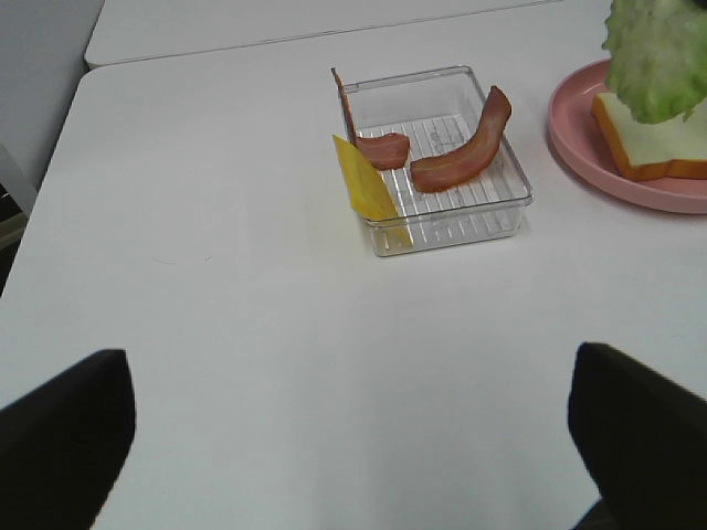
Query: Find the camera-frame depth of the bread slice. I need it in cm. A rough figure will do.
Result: 46 centimeters
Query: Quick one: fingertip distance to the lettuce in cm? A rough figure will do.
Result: 39 centimeters
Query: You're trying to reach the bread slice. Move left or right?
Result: right
